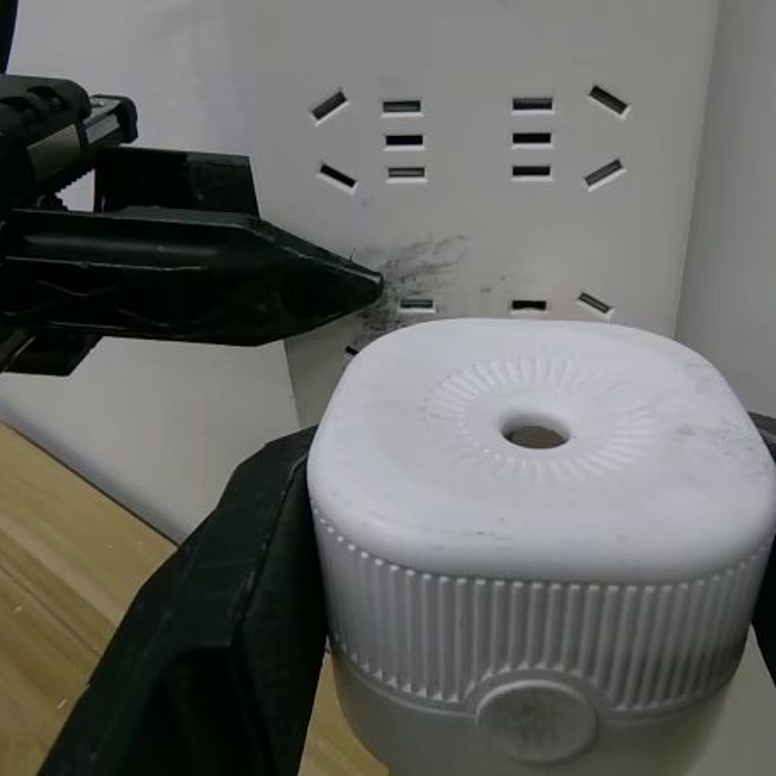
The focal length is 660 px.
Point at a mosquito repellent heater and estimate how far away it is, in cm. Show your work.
Location: (542, 472)
Edges: (318, 547), (771, 547)
Apparent span = 771 − 318 = 453 px
True span ≈ 4.9 cm
Depth = focal length × true span ÷ apparent span = 660 × 4.9 ÷ 453 = 7.1 cm
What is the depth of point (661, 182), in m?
0.13
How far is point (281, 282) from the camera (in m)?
0.14
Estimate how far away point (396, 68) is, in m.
0.12
